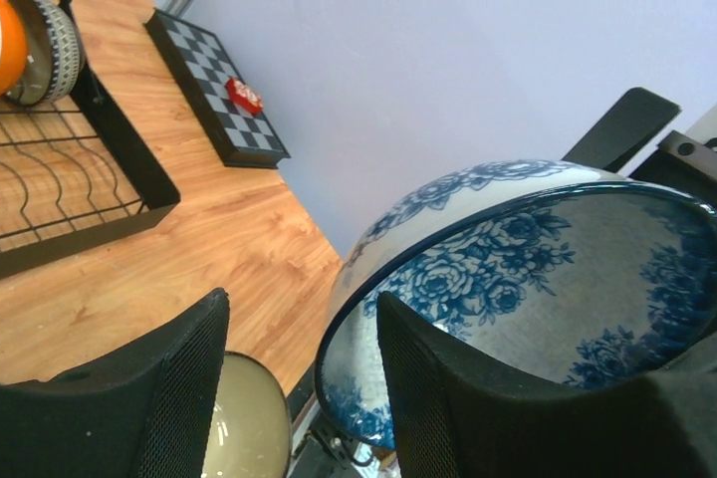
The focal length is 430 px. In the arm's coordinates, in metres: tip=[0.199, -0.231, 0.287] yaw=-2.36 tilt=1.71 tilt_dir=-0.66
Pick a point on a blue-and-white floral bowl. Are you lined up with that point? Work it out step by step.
Blue-and-white floral bowl: pixel (549, 256)
Spot straight below the gripper: (301, 296)
Error right in the image ≈ 0.059 m
Error up in the image ≈ 0.014 m
Image right, in the arm's axes = (cos(yaw), sin(yaw)) = (cos(-2.36), sin(-2.36)) = (-0.710, -0.704)
Image up, in the arm's axes = (-sin(yaw), cos(yaw)) = (0.704, -0.710)
Move = error right × image right + error up × image up = 0.059 × (-0.710, -0.704) + 0.014 × (0.704, -0.710) = (-0.032, -0.051) m
New position = tip + move = (0.199, -0.231) + (-0.032, -0.051) = (0.167, -0.282) m
Length of the move = √((-0.032)² + (-0.051)²) = 0.060 m
Lined up (within 0.02 m)? 0.060 ≥ 0.02, so no
